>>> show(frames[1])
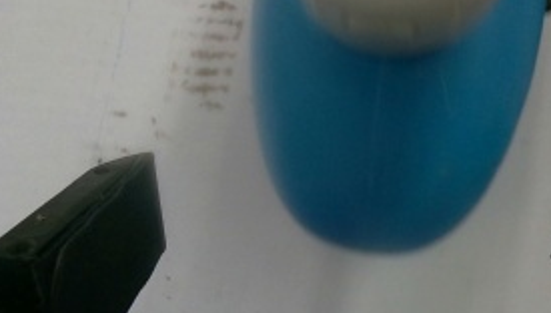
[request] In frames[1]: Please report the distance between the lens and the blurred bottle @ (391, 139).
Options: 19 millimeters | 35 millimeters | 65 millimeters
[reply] 65 millimeters
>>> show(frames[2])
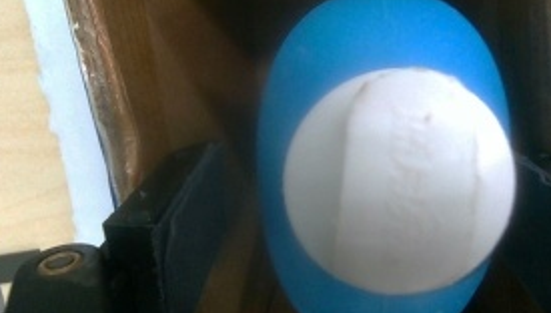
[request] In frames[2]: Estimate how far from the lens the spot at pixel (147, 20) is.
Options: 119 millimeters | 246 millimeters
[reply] 119 millimeters
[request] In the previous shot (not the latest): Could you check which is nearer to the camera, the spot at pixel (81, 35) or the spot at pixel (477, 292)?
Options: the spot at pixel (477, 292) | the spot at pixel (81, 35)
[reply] the spot at pixel (477, 292)
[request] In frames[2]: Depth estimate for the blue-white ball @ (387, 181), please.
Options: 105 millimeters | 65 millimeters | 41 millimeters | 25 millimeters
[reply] 65 millimeters
